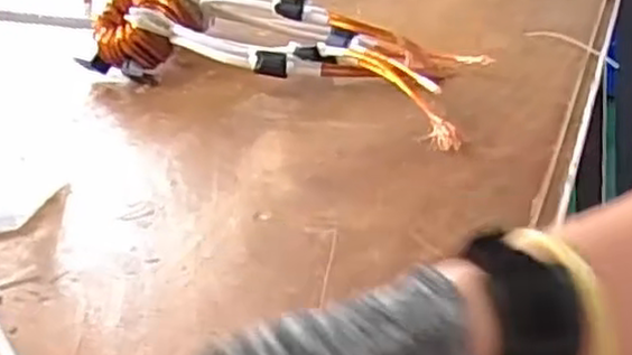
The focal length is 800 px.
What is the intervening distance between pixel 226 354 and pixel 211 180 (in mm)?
365

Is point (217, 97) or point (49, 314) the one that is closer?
point (49, 314)

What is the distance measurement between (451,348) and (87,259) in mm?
361

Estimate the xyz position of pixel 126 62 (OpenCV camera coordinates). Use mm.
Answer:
(-189, -119, 833)

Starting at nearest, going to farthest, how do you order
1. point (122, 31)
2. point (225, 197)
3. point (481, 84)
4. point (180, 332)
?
point (180, 332) < point (225, 197) < point (481, 84) < point (122, 31)

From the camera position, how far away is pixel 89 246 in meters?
0.590

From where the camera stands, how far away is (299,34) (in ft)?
2.859

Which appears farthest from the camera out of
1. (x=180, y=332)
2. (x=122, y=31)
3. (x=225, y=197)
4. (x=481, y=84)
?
(x=122, y=31)

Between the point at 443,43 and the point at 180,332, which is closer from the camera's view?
the point at 180,332

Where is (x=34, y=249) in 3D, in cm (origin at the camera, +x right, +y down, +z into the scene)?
(-19.2, 4.7, 59.4)

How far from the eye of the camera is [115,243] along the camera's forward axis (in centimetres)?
58.8

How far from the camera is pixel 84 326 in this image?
1.681ft

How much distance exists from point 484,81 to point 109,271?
371 mm

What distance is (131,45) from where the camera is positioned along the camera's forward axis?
0.824 meters

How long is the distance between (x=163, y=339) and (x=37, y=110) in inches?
16.06

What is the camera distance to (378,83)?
0.733 metres

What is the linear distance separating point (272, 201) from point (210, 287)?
98mm

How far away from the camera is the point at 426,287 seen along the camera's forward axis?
288 mm

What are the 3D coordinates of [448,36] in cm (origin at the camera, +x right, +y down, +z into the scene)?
(14.3, -15.2, 84.0)

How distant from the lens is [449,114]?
65.8 centimetres

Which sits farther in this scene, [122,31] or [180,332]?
[122,31]

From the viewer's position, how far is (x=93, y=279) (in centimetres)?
55.5

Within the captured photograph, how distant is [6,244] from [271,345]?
14.93 inches
